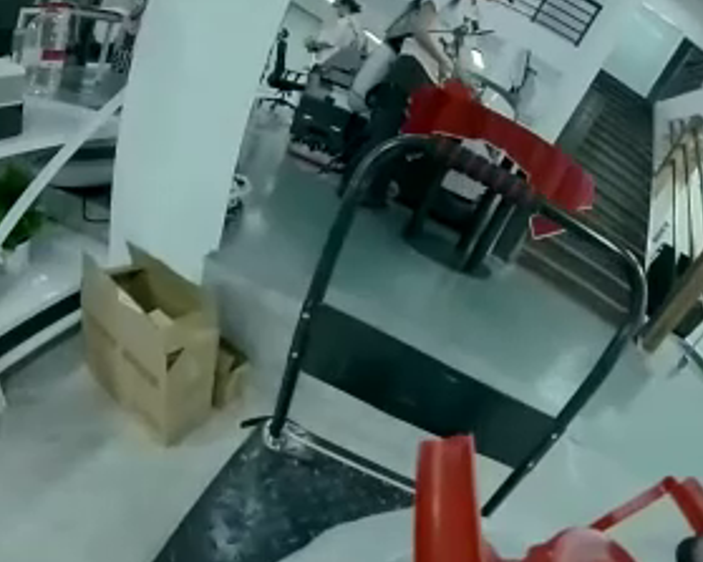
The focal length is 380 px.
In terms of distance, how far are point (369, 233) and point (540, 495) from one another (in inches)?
58.16

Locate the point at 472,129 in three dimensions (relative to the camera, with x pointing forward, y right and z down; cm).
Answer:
(157.4, 46.4, -64.5)

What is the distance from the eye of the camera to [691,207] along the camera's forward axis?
2718 mm

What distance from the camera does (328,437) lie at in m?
1.070

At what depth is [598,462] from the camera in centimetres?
93.0

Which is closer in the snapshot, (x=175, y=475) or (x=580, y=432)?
(x=175, y=475)

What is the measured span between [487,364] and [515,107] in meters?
2.210

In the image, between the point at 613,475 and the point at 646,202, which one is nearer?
the point at 613,475

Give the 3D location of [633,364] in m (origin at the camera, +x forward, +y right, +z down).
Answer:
(1.890, 1.708, 0.408)

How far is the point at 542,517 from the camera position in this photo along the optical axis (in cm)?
95.8

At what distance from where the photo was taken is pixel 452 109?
1.623m

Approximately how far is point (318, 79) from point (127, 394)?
2672mm

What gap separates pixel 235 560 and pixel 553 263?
2850mm

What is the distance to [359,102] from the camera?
2.216m

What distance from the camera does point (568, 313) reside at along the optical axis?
7.179 ft

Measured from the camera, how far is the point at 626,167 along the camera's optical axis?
3693 mm

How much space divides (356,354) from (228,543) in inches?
15.94

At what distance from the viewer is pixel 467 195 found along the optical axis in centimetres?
270.7

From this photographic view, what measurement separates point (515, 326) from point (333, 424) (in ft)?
3.248

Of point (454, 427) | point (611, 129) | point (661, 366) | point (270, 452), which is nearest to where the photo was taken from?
point (454, 427)

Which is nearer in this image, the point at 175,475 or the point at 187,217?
the point at 175,475

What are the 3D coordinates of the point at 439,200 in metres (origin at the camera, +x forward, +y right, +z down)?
(2.782, 0.604, -0.592)

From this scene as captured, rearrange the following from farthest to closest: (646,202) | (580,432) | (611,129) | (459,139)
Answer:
1. (611,129)
2. (646,202)
3. (459,139)
4. (580,432)
